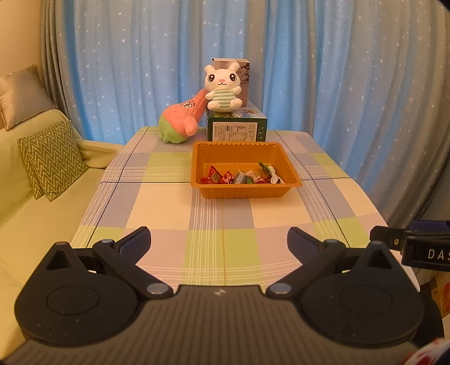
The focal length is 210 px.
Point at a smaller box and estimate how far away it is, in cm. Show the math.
Location: (244, 124)
Opposite edges: (206, 121), (267, 121)
Size in the image = 267 - 206 = 61 px
Real size ~ 20.7 cm
Distance from the camera = focal length * real size / size in the image = 210 * 20.7 / 61 = 71.3 cm
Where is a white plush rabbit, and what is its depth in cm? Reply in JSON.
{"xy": [222, 82], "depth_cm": 65.3}
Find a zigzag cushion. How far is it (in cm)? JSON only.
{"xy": [55, 160], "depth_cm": 95.1}
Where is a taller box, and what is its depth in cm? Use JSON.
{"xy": [242, 72], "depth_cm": 71.5}
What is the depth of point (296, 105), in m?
0.94
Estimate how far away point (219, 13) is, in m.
0.75
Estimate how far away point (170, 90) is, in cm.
100.2
